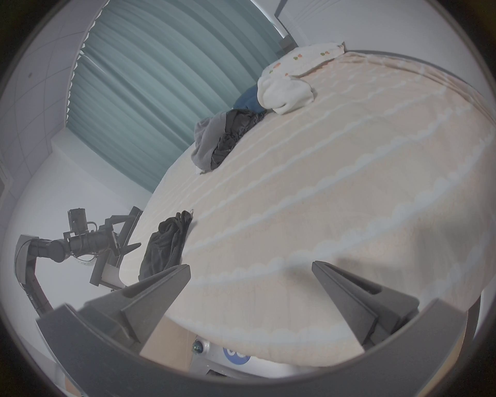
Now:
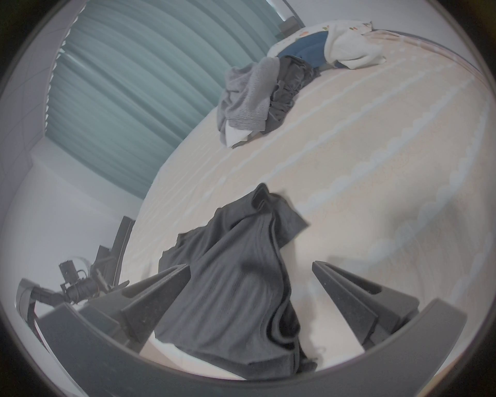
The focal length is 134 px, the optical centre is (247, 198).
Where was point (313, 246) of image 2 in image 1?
[194, 234]
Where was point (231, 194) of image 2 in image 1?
[187, 205]
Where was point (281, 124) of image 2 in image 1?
[218, 167]
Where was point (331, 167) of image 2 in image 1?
[214, 200]
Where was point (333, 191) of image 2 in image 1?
[208, 213]
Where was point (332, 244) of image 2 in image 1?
[198, 234]
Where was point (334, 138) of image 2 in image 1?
[225, 183]
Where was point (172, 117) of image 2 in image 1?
[181, 125]
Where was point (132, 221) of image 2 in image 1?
[140, 211]
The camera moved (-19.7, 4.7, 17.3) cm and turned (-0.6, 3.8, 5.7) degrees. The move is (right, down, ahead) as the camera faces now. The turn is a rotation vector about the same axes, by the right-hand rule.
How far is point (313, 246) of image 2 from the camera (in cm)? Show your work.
In image 1: (194, 234)
Lens distortion: too large to triangulate
Estimated depth ≈ 11.6 cm
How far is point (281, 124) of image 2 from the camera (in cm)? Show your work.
In image 1: (218, 167)
Lens distortion: too large to triangulate
Estimated depth ≈ 24.2 cm
